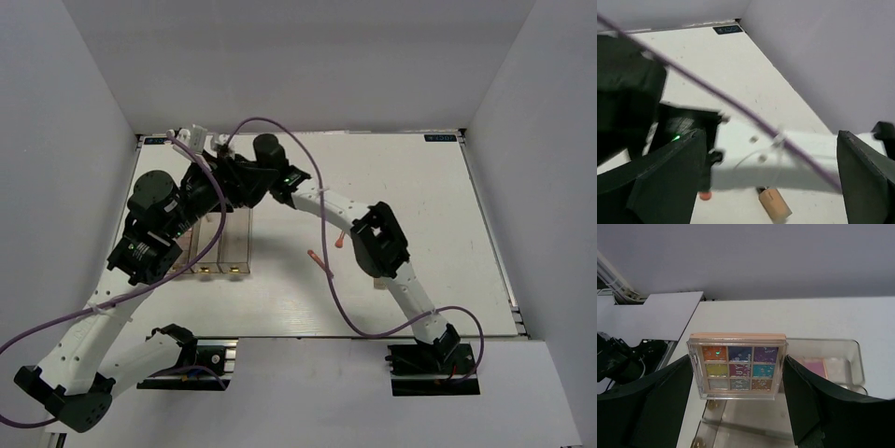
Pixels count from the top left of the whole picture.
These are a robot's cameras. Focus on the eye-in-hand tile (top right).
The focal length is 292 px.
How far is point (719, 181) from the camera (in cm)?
28.1
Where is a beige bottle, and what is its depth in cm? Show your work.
Location: (773, 204)
Endpoints: (765, 210), (782, 198)
Apparent span = sqrt((782 - 765)^2 + (210 - 198)^2) = 21 px
Physical span ≈ 4.2 cm
Depth = focal length * physical span / apparent span = 292 * 4.2 / 21 = 58.4 cm
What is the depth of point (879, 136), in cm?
32.8
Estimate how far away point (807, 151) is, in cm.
29.6
